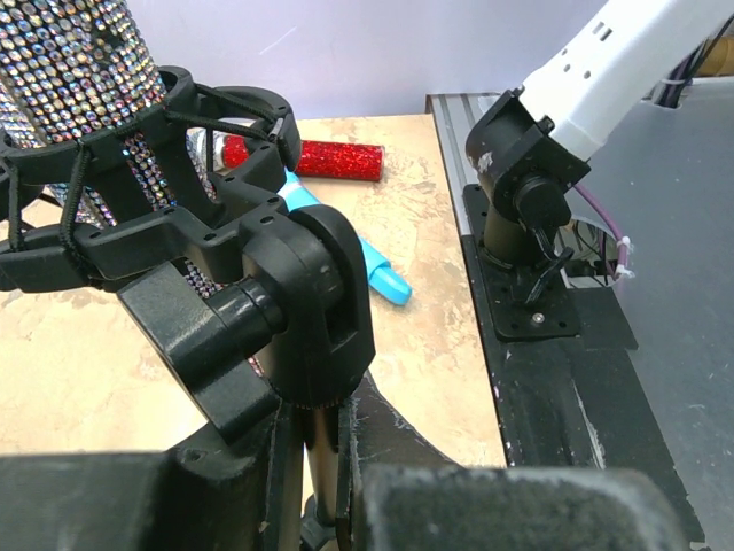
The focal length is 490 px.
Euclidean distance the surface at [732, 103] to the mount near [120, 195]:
30.3 inches
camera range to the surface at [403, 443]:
3.1 inches
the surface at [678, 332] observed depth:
16.5 inches
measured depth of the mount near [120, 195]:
4.6 inches
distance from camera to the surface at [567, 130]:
13.4 inches
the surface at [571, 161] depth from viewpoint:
14.1 inches
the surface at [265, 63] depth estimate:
24.9 inches
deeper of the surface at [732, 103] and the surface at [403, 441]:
the surface at [732, 103]
